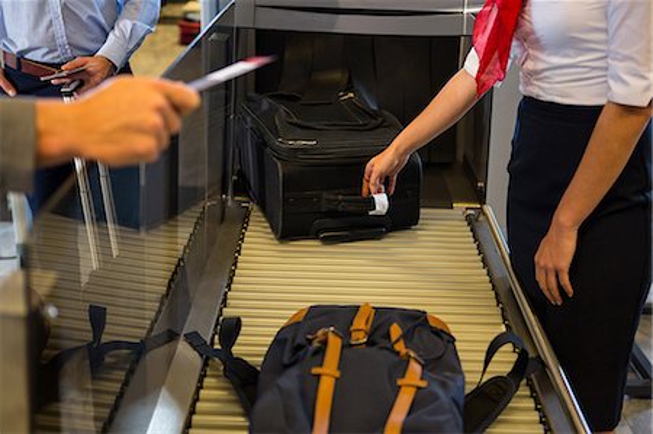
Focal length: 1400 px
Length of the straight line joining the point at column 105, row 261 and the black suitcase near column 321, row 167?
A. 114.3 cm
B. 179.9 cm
A
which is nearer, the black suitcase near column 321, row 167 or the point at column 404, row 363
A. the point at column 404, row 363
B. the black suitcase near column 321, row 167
A
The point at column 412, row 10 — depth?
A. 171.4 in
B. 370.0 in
A
